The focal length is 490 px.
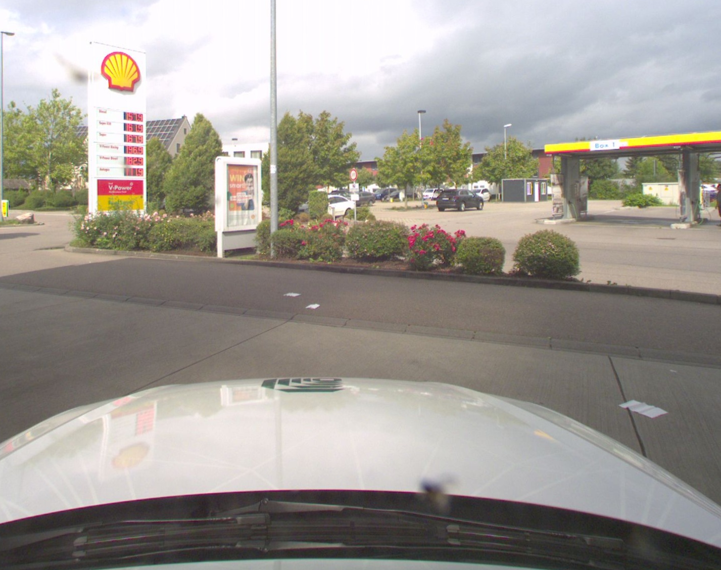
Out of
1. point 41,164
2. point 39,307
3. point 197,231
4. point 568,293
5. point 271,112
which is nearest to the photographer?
point 39,307

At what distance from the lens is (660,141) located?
68.6 ft

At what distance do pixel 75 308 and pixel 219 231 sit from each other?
6225 millimetres

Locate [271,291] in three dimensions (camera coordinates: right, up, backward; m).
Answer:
(-1.50, -0.10, -8.07)

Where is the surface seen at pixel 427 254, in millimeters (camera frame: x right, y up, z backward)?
(1237, 609, -9768)

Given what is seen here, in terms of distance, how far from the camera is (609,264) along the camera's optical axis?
12.4 meters

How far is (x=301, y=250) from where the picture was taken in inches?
464

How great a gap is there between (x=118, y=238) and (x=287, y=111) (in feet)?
48.4

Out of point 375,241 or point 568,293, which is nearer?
point 568,293

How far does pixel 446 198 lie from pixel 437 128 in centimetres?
872

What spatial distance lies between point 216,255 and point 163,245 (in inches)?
59.2

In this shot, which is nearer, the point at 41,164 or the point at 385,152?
the point at 385,152

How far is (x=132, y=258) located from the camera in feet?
41.1

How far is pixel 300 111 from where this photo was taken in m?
30.4

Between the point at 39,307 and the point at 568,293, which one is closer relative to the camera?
the point at 39,307

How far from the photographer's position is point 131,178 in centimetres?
1662

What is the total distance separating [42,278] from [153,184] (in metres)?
28.4

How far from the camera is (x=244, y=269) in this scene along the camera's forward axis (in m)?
10.6

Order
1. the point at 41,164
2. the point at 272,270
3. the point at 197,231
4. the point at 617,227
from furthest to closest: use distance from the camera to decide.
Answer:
the point at 41,164
the point at 617,227
the point at 197,231
the point at 272,270

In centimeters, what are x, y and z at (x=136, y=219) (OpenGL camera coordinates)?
(-706, 196, -1451)

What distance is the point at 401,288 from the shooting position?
8373 mm

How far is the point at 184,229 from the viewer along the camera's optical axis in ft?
44.4

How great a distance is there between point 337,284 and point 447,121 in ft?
122
